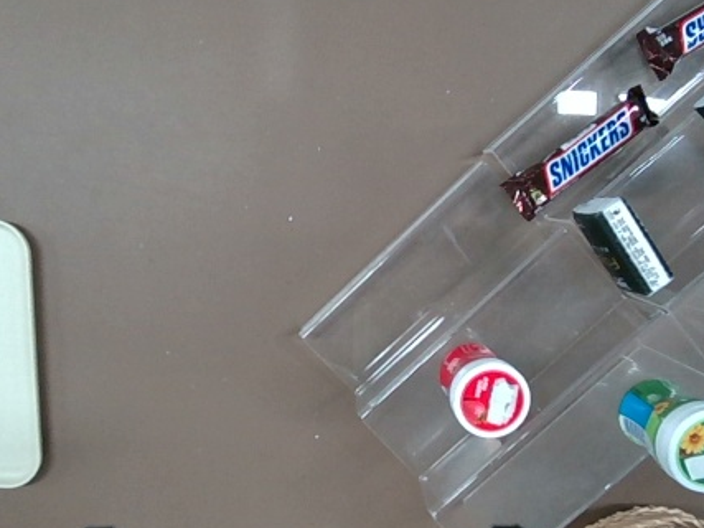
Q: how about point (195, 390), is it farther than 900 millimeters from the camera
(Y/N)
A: N
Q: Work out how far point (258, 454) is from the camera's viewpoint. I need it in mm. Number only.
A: 618
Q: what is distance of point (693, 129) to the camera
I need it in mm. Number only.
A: 584
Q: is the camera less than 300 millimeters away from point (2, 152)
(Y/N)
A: N
